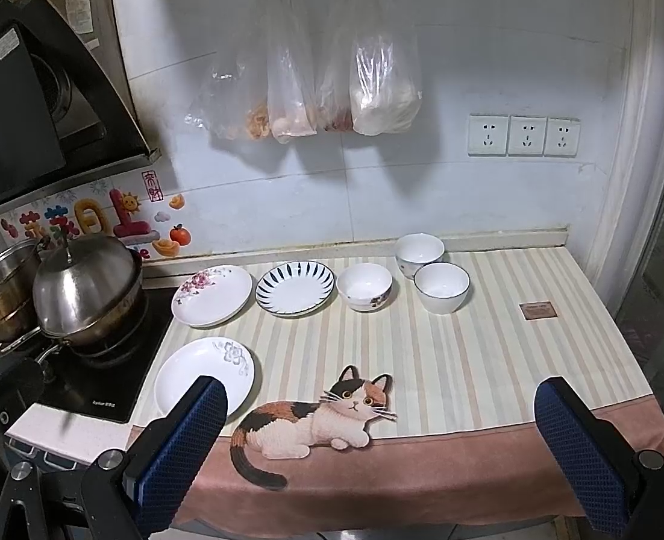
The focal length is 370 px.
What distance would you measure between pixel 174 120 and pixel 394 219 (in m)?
0.541

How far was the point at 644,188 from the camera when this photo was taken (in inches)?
21.42

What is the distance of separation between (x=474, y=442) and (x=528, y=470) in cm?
9.7

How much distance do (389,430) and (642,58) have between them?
0.816 metres

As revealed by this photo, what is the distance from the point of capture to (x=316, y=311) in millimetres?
773

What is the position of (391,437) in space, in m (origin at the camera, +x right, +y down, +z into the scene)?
(0.086, 0.257, 0.523)

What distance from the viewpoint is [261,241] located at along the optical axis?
2.929 feet

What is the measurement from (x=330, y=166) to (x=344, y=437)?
0.525 metres

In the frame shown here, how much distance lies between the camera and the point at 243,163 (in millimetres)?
763

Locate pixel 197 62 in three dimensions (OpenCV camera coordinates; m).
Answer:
(-0.279, -0.406, 0.620)

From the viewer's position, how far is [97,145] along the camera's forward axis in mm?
653

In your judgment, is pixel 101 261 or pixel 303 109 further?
pixel 101 261

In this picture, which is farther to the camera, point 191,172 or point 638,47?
point 191,172

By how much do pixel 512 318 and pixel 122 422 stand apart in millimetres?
796

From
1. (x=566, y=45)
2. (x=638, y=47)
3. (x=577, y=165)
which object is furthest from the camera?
(x=577, y=165)

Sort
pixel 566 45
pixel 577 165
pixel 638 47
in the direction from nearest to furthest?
pixel 638 47 → pixel 566 45 → pixel 577 165

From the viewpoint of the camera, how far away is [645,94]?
0.444 meters

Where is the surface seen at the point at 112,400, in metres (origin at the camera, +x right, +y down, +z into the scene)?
(-0.460, 0.262, 0.636)

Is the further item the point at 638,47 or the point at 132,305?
the point at 132,305

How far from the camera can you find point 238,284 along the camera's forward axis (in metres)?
0.881

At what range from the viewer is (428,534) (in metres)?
0.789

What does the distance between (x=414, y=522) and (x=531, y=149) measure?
2.507 feet

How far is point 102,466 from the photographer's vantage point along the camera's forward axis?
0.072 meters
